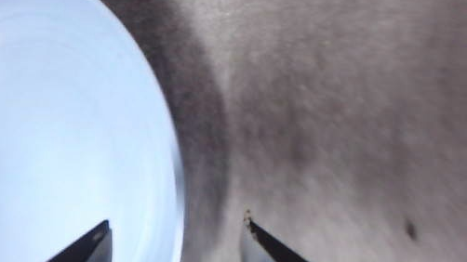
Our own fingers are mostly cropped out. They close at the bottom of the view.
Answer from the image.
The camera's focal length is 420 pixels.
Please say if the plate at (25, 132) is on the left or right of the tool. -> Pretty sure it's left.
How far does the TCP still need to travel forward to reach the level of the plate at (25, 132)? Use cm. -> Approximately 9.8cm.
